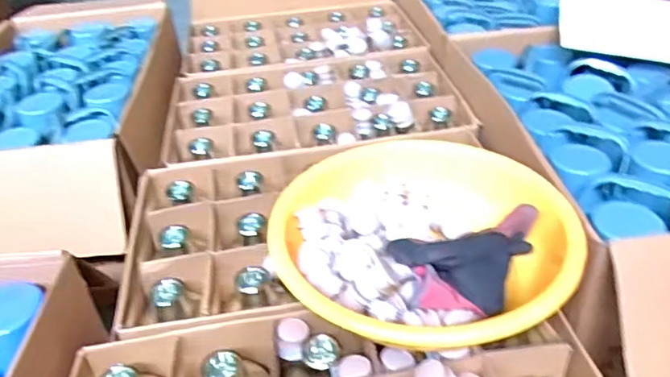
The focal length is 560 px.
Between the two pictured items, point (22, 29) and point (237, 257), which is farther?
point (22, 29)

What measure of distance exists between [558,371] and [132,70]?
1.033 metres

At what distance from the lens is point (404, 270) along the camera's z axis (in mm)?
659

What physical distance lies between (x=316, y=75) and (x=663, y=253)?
75.7 centimetres

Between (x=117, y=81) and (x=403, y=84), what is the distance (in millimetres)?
601

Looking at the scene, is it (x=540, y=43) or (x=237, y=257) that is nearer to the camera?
(x=237, y=257)

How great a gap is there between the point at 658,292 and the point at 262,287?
0.639m

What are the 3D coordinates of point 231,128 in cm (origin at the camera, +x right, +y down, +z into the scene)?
(-20.0, -11.6, 107.8)

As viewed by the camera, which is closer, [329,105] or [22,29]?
[329,105]

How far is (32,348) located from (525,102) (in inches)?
33.81

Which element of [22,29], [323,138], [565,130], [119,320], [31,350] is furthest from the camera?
[22,29]

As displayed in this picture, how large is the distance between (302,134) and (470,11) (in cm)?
58.5

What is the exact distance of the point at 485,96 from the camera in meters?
1.054

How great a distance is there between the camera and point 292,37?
56.29 inches

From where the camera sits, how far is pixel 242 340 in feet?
2.269

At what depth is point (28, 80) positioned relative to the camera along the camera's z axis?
3.877 ft

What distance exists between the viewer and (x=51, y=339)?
2.136ft

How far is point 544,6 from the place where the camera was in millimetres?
1370

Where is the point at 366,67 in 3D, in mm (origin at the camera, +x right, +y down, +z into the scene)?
(72, -273, 1257)

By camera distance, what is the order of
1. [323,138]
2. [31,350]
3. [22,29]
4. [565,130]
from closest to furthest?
[31,350] → [565,130] → [323,138] → [22,29]

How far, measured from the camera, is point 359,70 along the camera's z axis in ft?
4.089

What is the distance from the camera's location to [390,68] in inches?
48.86

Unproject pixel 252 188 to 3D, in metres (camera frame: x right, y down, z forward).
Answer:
(-0.139, -0.001, 0.943)
